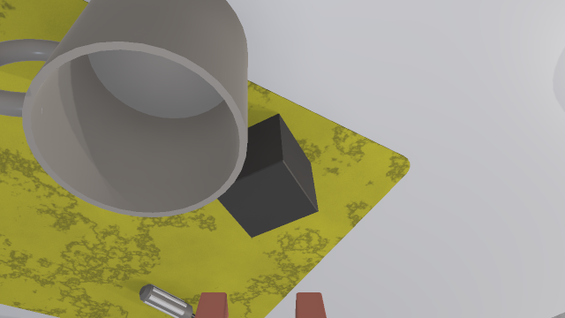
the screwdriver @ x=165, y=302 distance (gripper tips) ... 244 mm.
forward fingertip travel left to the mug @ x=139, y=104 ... 135 mm.
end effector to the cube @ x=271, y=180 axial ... 100 mm.
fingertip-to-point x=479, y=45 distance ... 189 mm.
